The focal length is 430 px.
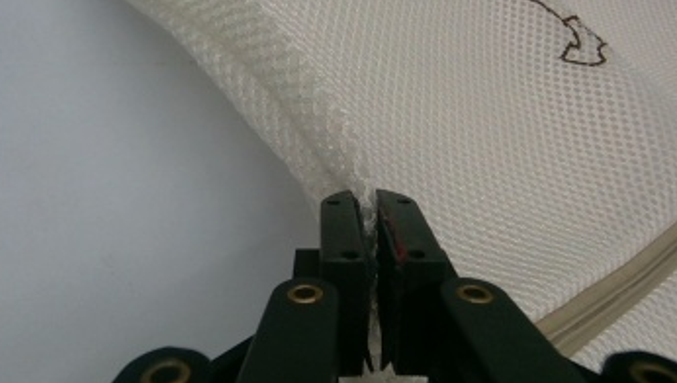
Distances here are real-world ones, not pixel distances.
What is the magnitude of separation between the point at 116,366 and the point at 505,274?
14.3 centimetres

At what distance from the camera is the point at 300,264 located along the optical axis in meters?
0.089

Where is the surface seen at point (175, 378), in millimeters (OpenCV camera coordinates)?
(-22, 26, 56)

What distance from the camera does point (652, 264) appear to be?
19.0cm

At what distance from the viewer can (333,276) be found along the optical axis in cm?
8.0

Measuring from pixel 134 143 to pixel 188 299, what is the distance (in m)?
0.068

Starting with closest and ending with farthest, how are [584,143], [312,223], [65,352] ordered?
[65,352] < [312,223] < [584,143]

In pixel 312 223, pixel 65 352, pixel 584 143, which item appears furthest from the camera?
pixel 584 143

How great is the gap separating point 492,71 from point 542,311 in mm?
124

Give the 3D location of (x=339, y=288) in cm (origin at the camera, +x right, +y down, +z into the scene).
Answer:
(0.0, 1.8, 8.0)

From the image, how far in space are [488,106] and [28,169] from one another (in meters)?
0.200

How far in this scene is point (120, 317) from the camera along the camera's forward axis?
126 millimetres

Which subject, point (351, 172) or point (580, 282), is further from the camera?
point (580, 282)

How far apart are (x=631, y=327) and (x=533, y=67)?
0.442 ft

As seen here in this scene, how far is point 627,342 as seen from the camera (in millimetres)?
172

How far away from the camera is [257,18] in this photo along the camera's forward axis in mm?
149

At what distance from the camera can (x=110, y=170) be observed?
15.4 cm

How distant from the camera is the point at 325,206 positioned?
4.21 inches

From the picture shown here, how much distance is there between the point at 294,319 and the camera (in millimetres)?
66

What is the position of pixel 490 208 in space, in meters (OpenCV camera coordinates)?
(0.065, 0.007, 0.186)

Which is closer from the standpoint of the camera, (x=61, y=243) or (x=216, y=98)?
(x=61, y=243)

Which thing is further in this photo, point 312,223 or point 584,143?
point 584,143

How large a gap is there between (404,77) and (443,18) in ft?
0.166
